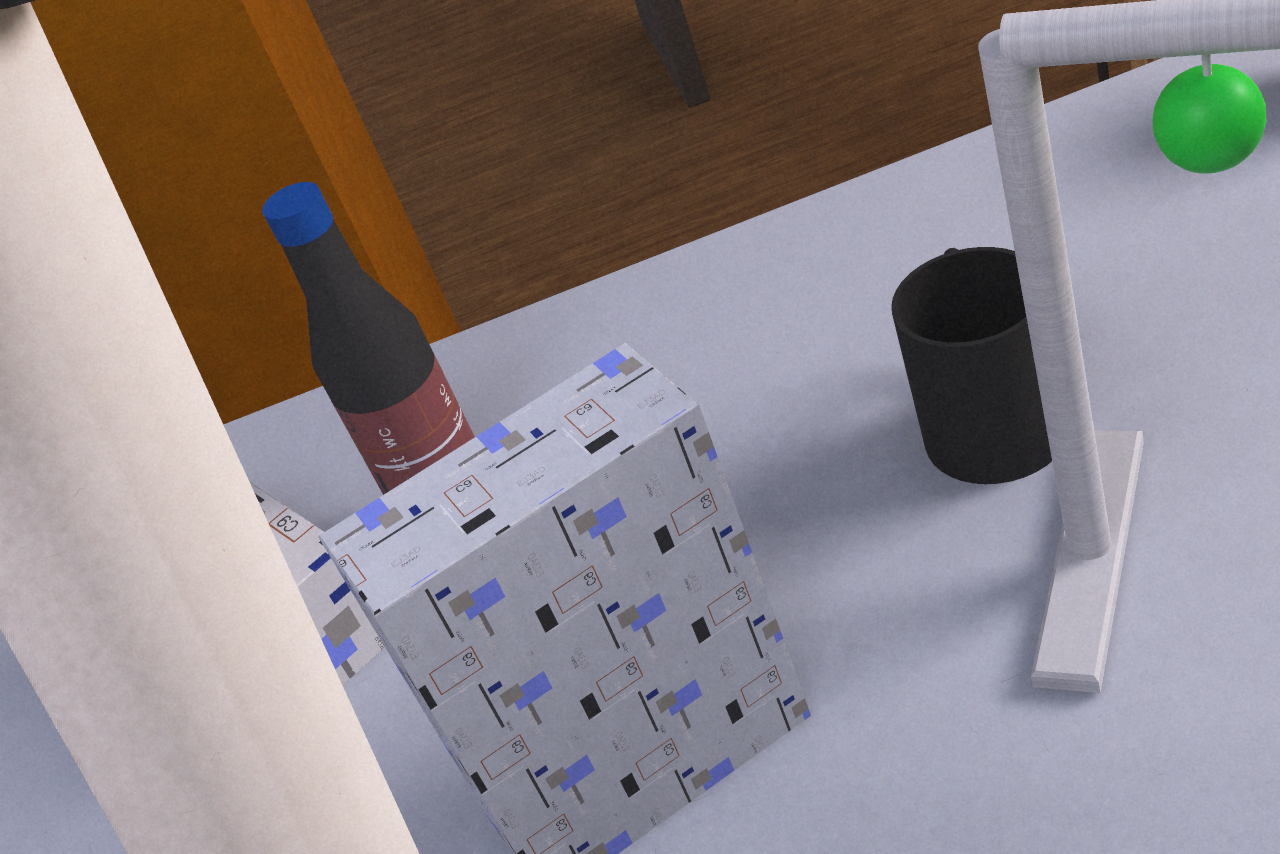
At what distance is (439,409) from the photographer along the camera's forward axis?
0.876 metres

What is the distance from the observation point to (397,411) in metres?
0.859

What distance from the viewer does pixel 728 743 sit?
75.3 cm

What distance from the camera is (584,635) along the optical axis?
0.674 meters

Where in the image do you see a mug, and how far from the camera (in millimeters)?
(977, 378), 803 millimeters

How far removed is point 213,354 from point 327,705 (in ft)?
4.684

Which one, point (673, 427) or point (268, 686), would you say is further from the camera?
point (673, 427)

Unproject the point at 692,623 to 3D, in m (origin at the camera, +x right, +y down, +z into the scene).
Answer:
(0.022, 0.084, 0.704)

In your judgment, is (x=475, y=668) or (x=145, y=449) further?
(x=475, y=668)

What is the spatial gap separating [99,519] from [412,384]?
48.2cm

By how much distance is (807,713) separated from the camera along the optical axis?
77.3 cm

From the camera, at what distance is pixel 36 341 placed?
0.358 meters

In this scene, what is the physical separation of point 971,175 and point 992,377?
289 millimetres

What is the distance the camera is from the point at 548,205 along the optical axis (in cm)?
283.2

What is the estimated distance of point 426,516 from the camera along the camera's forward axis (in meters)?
0.644

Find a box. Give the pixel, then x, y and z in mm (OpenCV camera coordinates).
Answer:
(579,611), at (-25, 75, 666)

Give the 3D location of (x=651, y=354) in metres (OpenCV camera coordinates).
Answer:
(0.007, -0.045, 1.014)

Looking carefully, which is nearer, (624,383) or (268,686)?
(268,686)

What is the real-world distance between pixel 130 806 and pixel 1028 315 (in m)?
0.426
